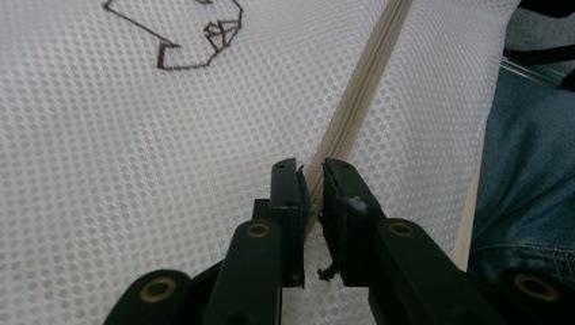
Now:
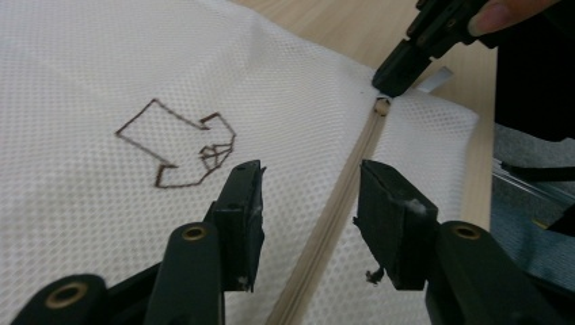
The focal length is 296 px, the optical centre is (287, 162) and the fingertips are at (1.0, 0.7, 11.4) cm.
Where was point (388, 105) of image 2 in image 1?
out of view
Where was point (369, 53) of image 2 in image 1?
out of view
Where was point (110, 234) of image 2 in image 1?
[117, 117]
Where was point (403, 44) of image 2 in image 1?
out of view
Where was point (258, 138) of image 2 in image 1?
[270, 13]
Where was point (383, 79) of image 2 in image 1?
out of view
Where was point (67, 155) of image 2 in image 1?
[51, 30]
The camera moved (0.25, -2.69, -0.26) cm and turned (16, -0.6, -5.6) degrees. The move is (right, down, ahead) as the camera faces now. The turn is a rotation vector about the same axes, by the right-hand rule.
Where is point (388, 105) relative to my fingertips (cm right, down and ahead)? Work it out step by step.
Match in image 1: out of view, so can't triangulate
Depth ~ 22.4 cm
Right of the camera = (x - centre x) * depth / focal length = (388 - 287) * 22.4 / 296 = 7.6 cm
Down from the camera = (y - centre y) * depth / focal length = (105 - 162) * 22.4 / 296 = -4.3 cm
Offset = (right, down, depth) - fingertips = (7.6, -4.3, 22.4) - (1.0, 0.7, 11.4) = (6.6, -5.0, 11.0) cm
Between the fingers? no
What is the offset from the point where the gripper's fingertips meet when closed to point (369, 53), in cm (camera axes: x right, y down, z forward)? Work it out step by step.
Match in image 1: out of view, so can't triangulate
Depth ~ 27.8 cm
Right of the camera ~ 7.8 cm
Down from the camera ~ -10.4 cm
Offset = (right, down, depth) - fingertips = (7.8, -10.4, 27.8) - (1.0, 0.7, 11.4) = (6.8, -11.1, 16.4) cm
Between the fingers? no
